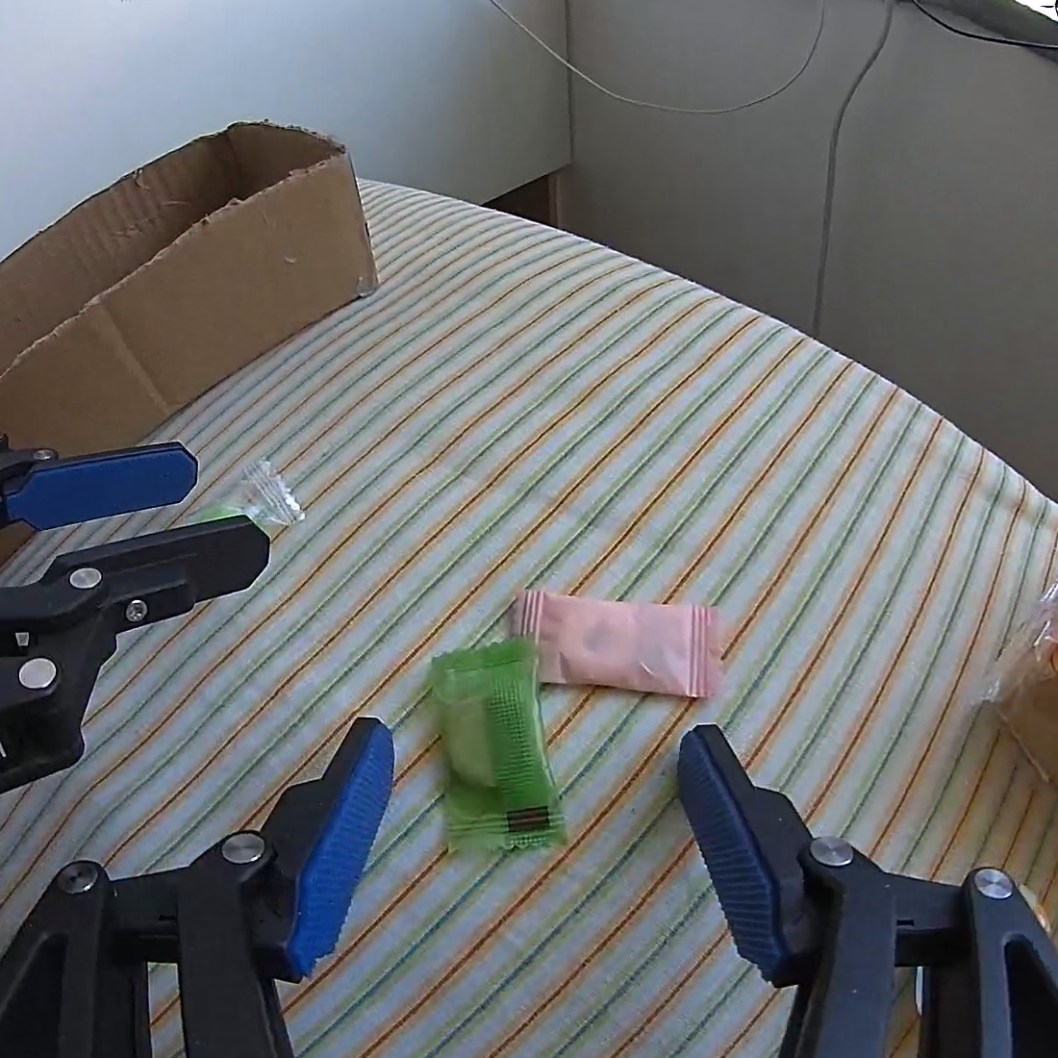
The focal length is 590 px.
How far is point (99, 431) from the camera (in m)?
0.16
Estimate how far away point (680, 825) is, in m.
0.12
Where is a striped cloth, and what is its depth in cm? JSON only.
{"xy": [717, 438], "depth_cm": 16.3}
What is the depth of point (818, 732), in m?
0.12
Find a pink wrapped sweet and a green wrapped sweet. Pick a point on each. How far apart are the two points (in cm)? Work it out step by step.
Pink wrapped sweet: at (621, 643), depth ~ 13.1 cm
Green wrapped sweet: at (496, 745), depth ~ 12.1 cm
Offset across the image ~ 3.4 cm
Depth offset = 13.1 - 12.1 = 1.0 cm
Straight-line distance = sqrt(offset across the image**2 + depth offset**2) = sqrt(3.4**2 + 1.0**2) = 3.5 cm
